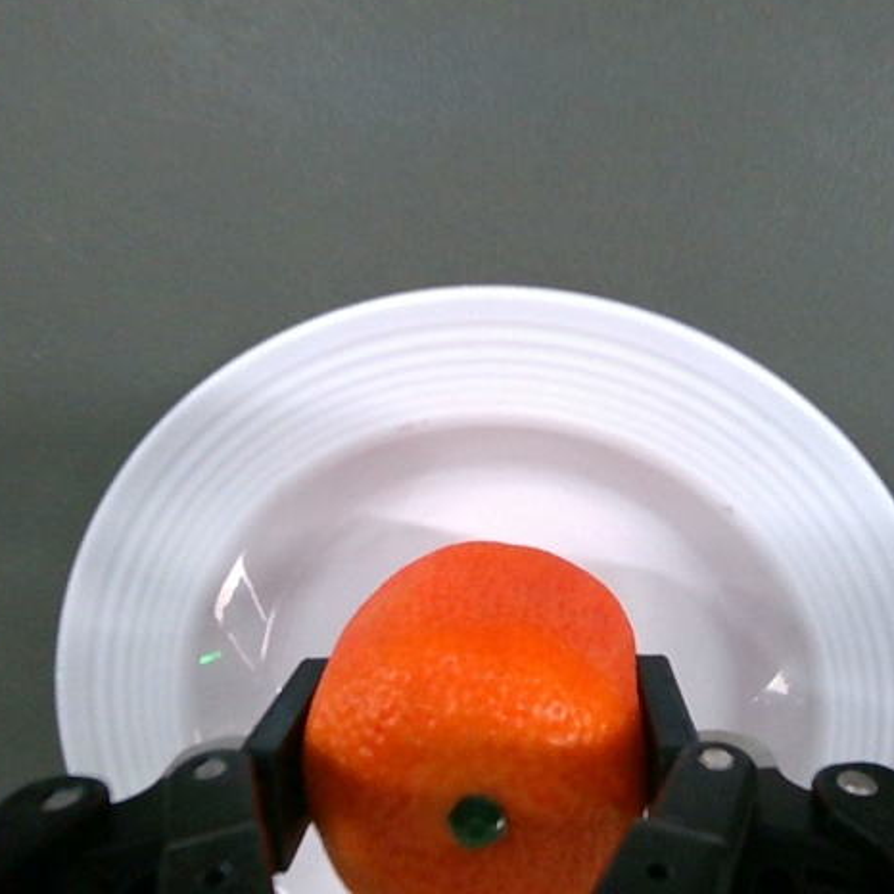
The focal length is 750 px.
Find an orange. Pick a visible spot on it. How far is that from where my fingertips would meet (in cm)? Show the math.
Where the fingertips would meet: pixel (486, 722), depth ≈ 16.4 cm
Orange: pixel (474, 754), depth ≈ 11.6 cm
Ahead = object depth − fingertip depth = 11.6 − 16.4 = -4.8 cm
Right of the fingertips ≈ 0.1 cm
Down from the fingertips ≈ -1.3 cm
Distance = √(ahead² + right² + down²) = √((-4.8)² + 0.1² + (-1.3)²) = 5.0 cm
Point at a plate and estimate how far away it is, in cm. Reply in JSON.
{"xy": [576, 424], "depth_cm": 17.4}
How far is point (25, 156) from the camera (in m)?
0.194
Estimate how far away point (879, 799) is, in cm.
10.1
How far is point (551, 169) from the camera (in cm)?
18.9
